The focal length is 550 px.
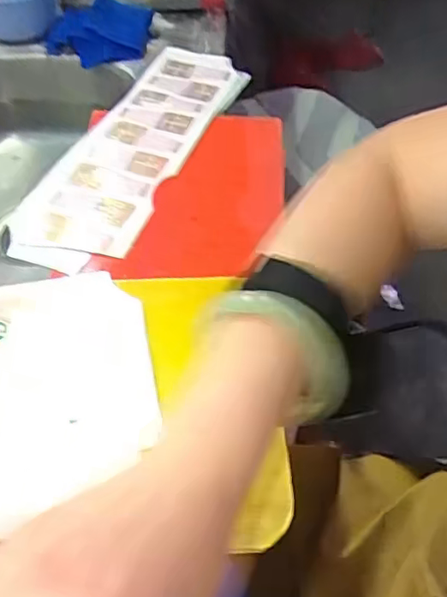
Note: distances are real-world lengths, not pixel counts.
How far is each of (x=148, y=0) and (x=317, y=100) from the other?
42.1cm

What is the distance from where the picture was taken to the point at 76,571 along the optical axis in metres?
0.17

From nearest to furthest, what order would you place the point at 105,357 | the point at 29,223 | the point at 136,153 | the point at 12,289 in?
the point at 105,357
the point at 12,289
the point at 29,223
the point at 136,153

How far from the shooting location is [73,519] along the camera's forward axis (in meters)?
0.19

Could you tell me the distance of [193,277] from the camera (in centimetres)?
49.8

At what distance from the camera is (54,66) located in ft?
2.60

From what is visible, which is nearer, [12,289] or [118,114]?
[12,289]

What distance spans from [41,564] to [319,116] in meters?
1.08

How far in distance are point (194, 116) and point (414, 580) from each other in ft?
1.76

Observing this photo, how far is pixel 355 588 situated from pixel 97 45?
28.50 inches

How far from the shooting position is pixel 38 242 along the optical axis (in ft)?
1.78

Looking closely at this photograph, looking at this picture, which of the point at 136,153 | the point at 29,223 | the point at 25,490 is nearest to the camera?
the point at 25,490

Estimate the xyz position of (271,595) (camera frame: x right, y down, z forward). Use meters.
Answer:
(0.042, 0.261, 0.454)

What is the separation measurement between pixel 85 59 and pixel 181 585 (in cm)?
75.5

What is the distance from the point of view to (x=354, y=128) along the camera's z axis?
3.858ft

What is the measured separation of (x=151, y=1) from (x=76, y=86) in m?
0.17

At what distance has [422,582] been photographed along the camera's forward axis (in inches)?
14.00

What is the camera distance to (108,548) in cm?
17.7

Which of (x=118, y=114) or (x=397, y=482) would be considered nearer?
(x=397, y=482)

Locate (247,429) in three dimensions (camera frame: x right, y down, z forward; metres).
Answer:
(0.010, 0.056, 0.229)

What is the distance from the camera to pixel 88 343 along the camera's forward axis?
0.46m

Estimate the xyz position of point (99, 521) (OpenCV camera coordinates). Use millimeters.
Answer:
(-44, 79, 187)

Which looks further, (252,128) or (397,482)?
(252,128)
